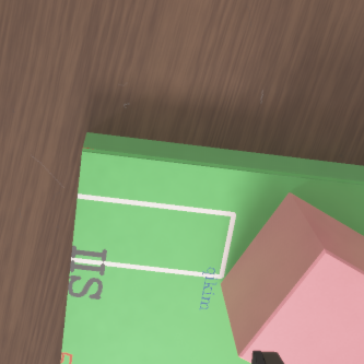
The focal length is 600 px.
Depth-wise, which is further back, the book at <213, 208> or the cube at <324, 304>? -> The book is further away.
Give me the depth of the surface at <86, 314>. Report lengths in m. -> Looks like 0.221 m.
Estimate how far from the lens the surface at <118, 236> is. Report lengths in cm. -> 21.0 cm or so.
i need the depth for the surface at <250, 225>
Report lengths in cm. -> It's roughly 21.2 cm from the lens.
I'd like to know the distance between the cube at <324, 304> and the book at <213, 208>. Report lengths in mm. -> Estimated: 51 mm.
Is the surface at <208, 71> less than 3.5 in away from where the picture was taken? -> No
